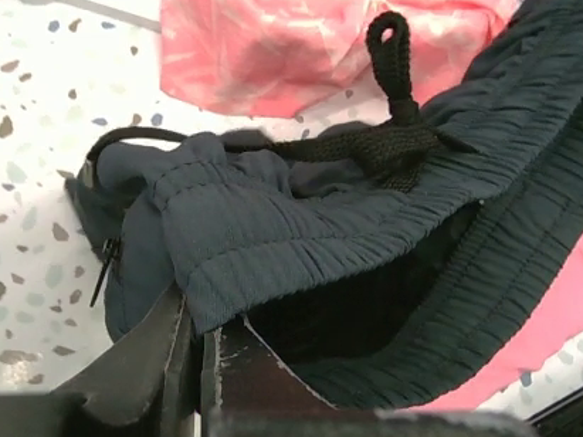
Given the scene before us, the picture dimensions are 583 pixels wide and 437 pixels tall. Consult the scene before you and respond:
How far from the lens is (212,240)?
11.9cm

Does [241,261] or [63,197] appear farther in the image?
[63,197]

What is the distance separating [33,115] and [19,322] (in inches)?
8.09

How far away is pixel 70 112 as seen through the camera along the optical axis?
0.536 m

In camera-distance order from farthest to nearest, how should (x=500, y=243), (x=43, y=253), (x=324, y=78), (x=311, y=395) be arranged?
(x=324, y=78), (x=43, y=253), (x=500, y=243), (x=311, y=395)

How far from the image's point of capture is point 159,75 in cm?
57.0

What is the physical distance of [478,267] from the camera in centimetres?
19.5

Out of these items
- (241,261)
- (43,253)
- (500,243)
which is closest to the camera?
(241,261)

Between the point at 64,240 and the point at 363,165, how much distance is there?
16.09 inches

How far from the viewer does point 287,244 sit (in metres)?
0.124

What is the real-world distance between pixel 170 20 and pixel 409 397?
477 millimetres

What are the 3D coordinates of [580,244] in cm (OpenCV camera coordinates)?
(29.0, 2.6, 58.7)

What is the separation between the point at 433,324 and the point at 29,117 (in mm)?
477

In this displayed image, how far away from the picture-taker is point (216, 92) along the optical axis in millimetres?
557

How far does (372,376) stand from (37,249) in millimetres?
402

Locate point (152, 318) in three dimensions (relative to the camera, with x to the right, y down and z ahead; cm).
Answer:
(-2.7, 1.9, 10.6)

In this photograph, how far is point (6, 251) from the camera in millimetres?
482

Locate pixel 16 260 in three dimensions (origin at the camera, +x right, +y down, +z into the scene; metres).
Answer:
(-0.250, 0.038, 0.481)

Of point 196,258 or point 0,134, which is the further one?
point 0,134

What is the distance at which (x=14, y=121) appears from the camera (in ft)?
1.710

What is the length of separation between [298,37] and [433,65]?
5.87 inches

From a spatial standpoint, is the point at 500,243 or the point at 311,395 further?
the point at 500,243

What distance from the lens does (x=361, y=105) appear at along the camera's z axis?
2.003 ft
